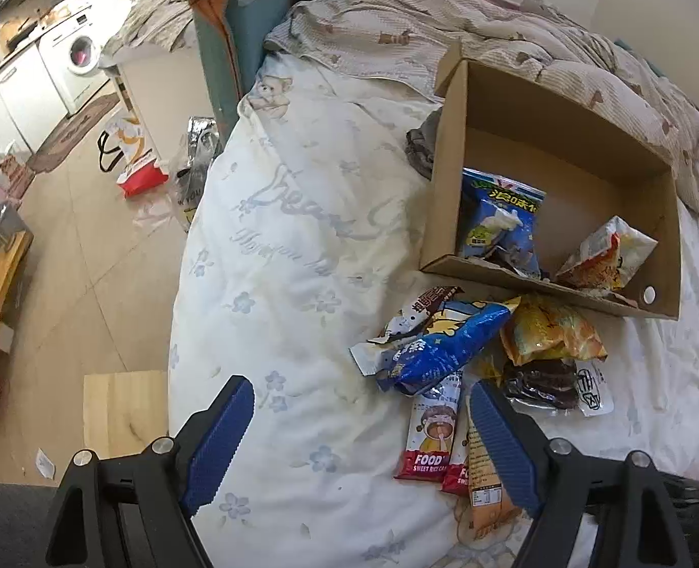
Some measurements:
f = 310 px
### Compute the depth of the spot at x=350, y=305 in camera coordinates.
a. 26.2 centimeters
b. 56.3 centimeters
a

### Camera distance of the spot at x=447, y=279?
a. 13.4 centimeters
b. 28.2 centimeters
b

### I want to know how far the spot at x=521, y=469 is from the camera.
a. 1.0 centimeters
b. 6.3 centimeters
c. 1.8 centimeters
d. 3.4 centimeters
b

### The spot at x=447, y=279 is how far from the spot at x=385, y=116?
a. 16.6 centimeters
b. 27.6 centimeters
b

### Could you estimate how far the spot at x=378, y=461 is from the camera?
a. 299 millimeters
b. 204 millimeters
b

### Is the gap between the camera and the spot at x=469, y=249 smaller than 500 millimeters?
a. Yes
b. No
a

